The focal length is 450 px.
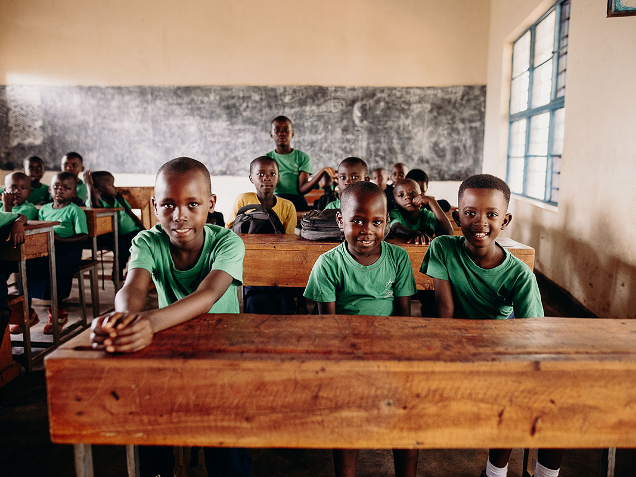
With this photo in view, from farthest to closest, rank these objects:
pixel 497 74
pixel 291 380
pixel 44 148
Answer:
pixel 44 148 > pixel 497 74 > pixel 291 380

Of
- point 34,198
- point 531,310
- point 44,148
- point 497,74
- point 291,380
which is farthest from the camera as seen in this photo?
point 44,148

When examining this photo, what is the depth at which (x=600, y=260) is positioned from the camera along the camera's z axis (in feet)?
9.90

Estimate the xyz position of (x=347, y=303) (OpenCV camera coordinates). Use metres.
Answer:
(0.10, 0.22, 1.53)

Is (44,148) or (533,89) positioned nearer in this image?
(533,89)

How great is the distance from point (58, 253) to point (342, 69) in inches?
177

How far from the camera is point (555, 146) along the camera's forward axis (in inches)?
164

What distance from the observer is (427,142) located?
247 inches

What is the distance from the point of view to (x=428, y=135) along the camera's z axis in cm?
626

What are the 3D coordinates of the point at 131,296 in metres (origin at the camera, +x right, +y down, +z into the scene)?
(-0.47, 0.15, 1.14)

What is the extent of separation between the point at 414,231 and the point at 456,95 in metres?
4.52

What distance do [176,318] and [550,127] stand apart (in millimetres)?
4274

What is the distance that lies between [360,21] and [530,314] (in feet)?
18.9

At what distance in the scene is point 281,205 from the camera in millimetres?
3003

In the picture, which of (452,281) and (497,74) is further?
(497,74)

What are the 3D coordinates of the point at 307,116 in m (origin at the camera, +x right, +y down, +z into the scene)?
(-0.15, -1.72, 6.37)

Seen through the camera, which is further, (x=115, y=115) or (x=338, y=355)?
(x=115, y=115)

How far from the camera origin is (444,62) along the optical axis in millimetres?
6135

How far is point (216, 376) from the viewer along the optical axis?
0.85 m

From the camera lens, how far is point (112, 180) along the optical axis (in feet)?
14.5

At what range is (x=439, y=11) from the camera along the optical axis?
19.9 feet

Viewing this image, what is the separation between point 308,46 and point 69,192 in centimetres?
404

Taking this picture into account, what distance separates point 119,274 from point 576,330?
378 cm
